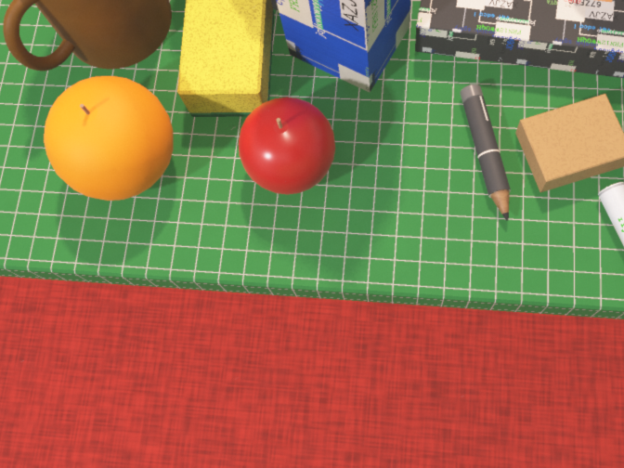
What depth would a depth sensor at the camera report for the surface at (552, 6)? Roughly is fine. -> 0.52 meters
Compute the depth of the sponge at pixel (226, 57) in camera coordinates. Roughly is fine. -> 0.53 meters
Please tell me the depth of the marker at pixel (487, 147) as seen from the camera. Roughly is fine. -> 0.51 meters
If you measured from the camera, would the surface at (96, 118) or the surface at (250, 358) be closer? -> The surface at (96, 118)
